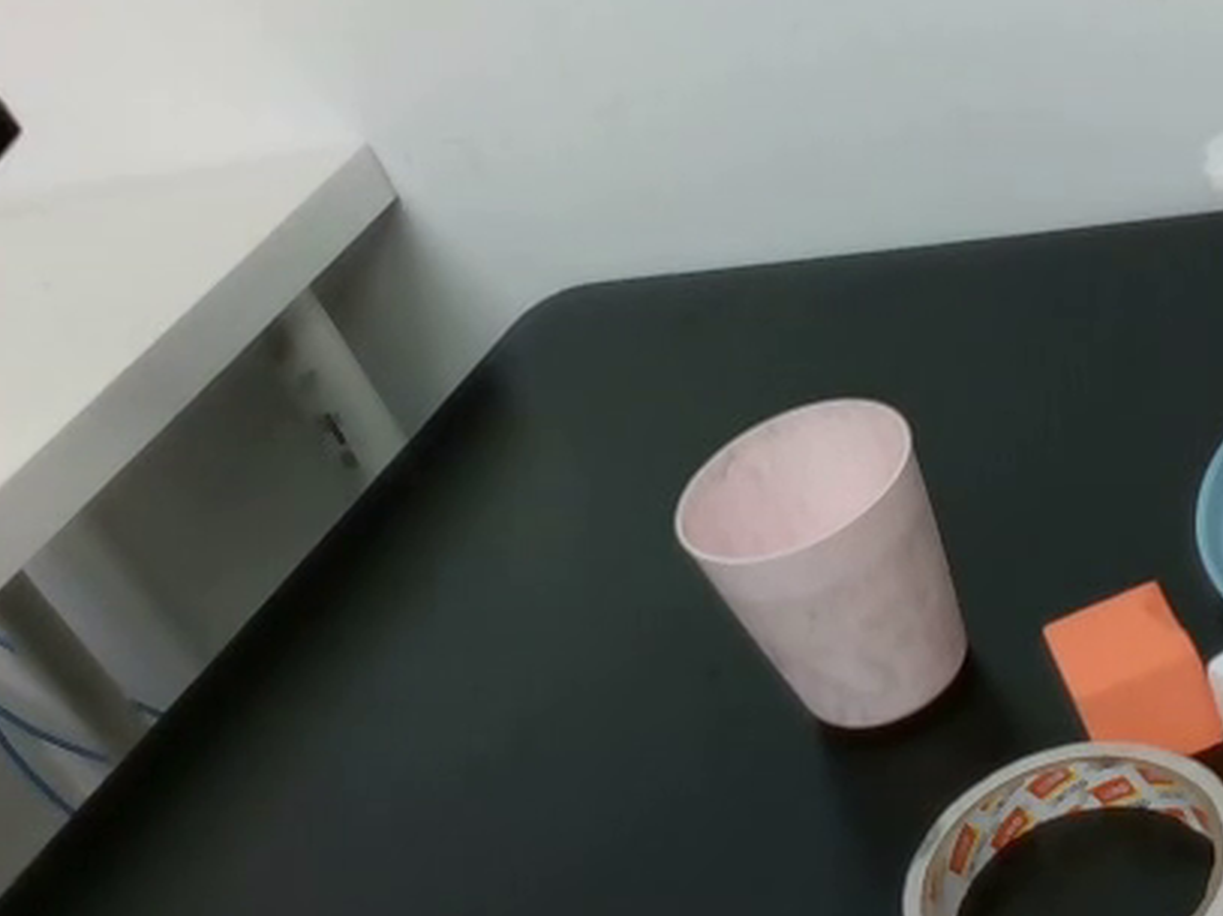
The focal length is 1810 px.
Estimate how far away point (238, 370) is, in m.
1.046
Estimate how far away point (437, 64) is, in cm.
92.3
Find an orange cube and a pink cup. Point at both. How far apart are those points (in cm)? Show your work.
Orange cube: at (1125, 653), depth ≈ 48.0 cm
Pink cup: at (824, 503), depth ≈ 54.7 cm
Gap across the image ≈ 8.5 cm
Depth gap = 54.7 - 48.0 = 6.7 cm
Total distance = √(gap across the image² + depth gap²) = √(8.5² + 6.7²) = 10.8 cm
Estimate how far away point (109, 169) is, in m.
1.111
